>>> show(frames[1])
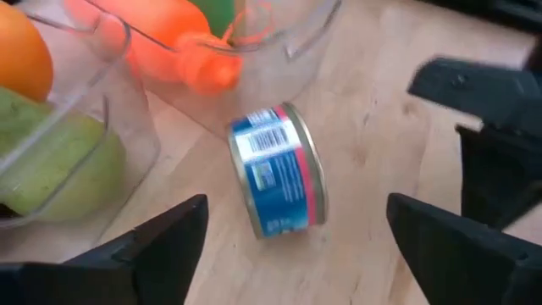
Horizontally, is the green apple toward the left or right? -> left
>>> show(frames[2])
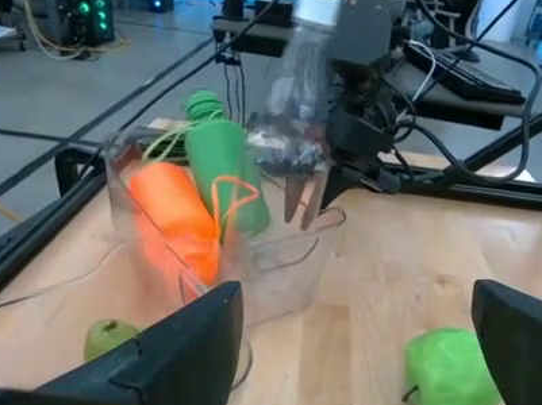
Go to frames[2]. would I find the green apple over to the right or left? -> right
